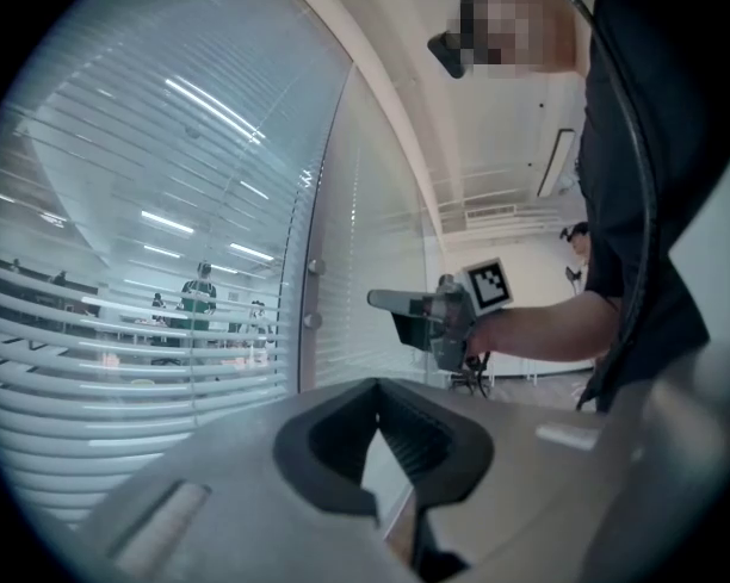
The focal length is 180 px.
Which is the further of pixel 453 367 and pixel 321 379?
pixel 321 379

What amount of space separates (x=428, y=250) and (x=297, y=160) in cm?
141.4

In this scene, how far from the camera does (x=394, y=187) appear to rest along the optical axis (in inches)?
34.25

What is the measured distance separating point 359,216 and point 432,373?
1.249 m

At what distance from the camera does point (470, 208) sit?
3074mm

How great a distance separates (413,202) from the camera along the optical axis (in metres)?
1.222

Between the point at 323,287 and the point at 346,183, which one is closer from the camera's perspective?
the point at 323,287

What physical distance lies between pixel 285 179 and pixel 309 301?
242mm

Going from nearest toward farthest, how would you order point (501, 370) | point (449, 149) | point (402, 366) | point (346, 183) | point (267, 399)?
point (267, 399) → point (346, 183) → point (402, 366) → point (449, 149) → point (501, 370)

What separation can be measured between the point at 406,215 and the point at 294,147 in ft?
2.660

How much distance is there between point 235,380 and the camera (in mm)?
207

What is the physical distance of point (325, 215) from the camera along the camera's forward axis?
0.373m

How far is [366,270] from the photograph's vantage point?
1.788 ft

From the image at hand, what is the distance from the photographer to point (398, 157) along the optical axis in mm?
1046

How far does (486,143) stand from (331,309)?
3094mm

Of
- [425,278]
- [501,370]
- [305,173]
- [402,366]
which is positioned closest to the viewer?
[305,173]

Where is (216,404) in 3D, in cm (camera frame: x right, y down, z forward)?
(-19.8, 15.2, 17.8)

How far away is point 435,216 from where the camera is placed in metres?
2.646

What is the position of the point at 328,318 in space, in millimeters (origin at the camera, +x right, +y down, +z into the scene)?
(-78, 59, 380)

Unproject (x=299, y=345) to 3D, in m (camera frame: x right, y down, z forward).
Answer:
(-0.111, 0.092, 0.292)

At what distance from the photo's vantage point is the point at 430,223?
1845mm

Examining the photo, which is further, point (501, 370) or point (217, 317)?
point (501, 370)

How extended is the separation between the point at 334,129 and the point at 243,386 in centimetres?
67.4
